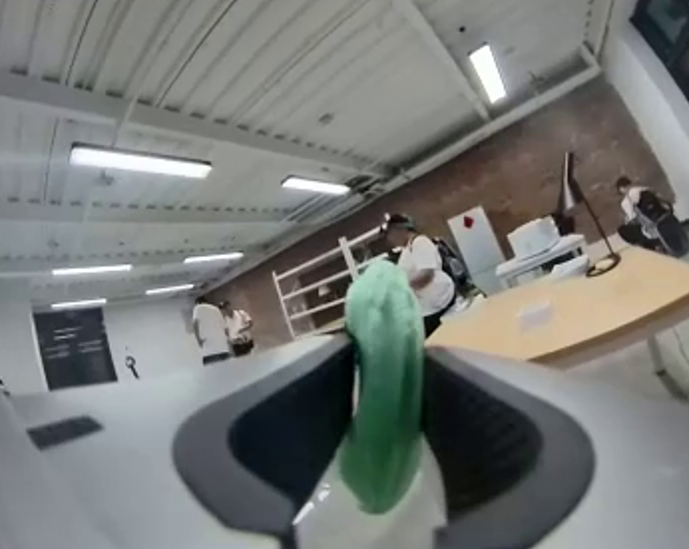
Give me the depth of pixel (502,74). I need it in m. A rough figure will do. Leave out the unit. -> 2.9
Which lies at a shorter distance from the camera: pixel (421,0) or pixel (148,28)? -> pixel (148,28)
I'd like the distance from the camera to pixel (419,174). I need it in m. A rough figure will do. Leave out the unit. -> 4.6
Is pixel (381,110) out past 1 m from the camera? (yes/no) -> yes
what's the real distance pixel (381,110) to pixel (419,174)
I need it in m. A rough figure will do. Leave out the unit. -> 1.7
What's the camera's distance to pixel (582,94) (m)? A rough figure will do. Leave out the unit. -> 3.0
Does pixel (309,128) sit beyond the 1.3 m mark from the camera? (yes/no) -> yes
